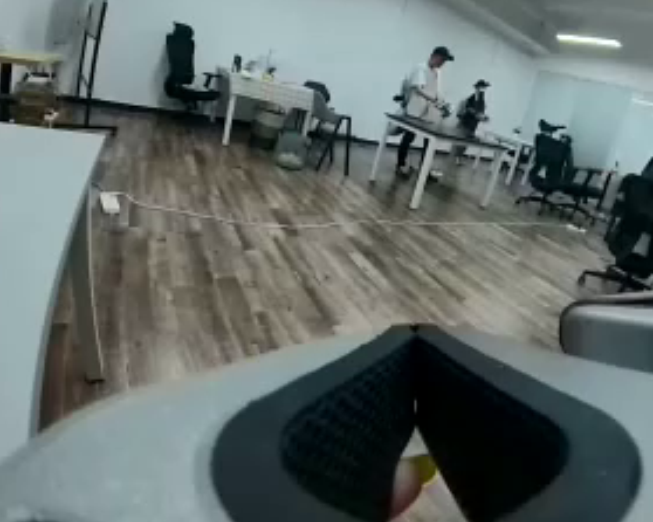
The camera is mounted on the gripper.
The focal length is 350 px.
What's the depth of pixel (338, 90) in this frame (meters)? 4.506 m
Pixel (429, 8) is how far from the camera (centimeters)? 423.2 cm
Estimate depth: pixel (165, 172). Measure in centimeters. 257.3 cm
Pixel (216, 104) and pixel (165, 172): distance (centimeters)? 179.7 cm
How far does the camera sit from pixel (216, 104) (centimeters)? 393.1 cm
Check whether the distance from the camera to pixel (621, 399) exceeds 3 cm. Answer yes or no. yes
